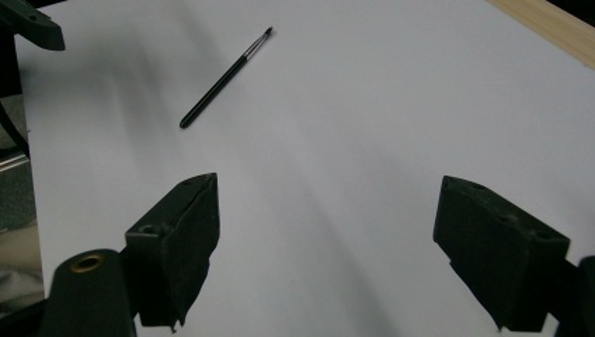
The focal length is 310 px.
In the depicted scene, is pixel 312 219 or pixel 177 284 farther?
pixel 312 219

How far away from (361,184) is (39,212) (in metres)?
0.26

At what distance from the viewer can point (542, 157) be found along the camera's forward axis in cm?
24.7

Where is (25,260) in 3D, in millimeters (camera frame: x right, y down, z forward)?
(-286, 97, 319)

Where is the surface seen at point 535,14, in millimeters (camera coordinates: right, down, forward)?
(294, -189, 374)

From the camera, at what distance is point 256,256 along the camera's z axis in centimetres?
21.8

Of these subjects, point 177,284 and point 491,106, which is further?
point 491,106

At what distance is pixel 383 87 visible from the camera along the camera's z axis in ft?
0.97

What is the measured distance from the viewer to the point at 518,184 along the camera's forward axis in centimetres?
23.6

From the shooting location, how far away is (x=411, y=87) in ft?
0.96

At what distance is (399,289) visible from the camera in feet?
0.66

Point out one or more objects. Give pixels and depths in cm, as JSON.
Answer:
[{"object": "brush", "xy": [223, 77], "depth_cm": 30.4}]

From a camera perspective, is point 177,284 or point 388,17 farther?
point 388,17

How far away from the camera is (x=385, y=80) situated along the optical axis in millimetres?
299

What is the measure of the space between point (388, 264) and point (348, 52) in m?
0.22

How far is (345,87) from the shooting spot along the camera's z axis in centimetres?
29.7

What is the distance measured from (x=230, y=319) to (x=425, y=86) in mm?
261

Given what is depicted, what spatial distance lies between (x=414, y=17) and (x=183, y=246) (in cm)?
37.1
